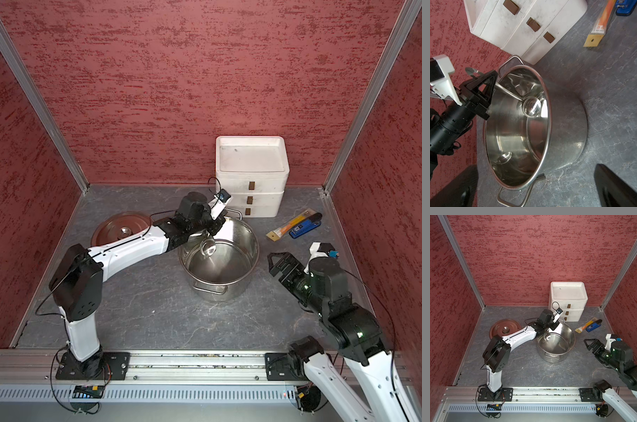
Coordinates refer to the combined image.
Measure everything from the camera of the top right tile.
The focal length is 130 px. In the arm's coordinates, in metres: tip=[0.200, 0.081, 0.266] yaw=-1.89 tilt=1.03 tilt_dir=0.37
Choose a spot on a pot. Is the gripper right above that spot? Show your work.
Pot: pixel (566, 126)
Where the gripper would land: (623, 150)
Offset right in the image ≈ -0.061 m
Offset up in the image ≈ 0.043 m
Image right, in the arm's axes = (cos(yaw), sin(yaw)) = (cos(-1.89), sin(-1.89)) = (-0.314, -0.949)
Image up, in the arm's axes = (-sin(yaw), cos(yaw)) = (0.949, -0.314)
Move = offset right × image right + offset up × image up = -0.061 × (-0.314, -0.949) + 0.043 × (0.949, -0.314) = (0.060, 0.044) m
New position = tip + move = (0.200, 0.081) + (0.060, 0.044) = (0.260, 0.125) m
Length of the move = √(0.060² + 0.044²) = 0.074 m
Lined up (within 0.02 m)? 0.074 ≥ 0.02, so no
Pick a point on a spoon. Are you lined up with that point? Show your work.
Spoon: pixel (531, 106)
Where the gripper would land: (623, 150)
Offset right in the image ≈ -0.250 m
Offset up in the image ≈ 0.123 m
Image right, in the arm's axes = (cos(yaw), sin(yaw)) = (cos(-1.89), sin(-1.89)) = (-0.314, -0.949)
Image up, in the arm's axes = (-sin(yaw), cos(yaw)) = (0.949, -0.314)
Move = offset right × image right + offset up × image up = -0.250 × (-0.314, -0.949) + 0.123 × (0.949, -0.314) = (0.195, 0.199) m
New position = tip + move = (0.200, 0.081) + (0.195, 0.199) = (0.395, 0.280) m
Length of the move = √(0.195² + 0.199²) = 0.279 m
Lined up (within 0.02 m)? 0.279 ≥ 0.02, so no
